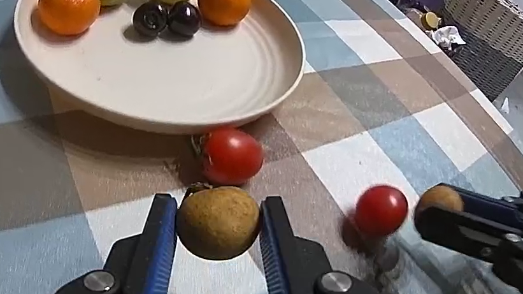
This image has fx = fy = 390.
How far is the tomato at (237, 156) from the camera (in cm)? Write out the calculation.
True span ≈ 3.2 cm
Endpoints: (202, 156), (264, 156)
Span in pixels = 264 − 202 = 62 px
Depth = focal length × true span / span in pixels = 390 × 3.2 / 62 = 20.1 cm
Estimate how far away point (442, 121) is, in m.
0.306
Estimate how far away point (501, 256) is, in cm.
12.8
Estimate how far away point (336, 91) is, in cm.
29.0
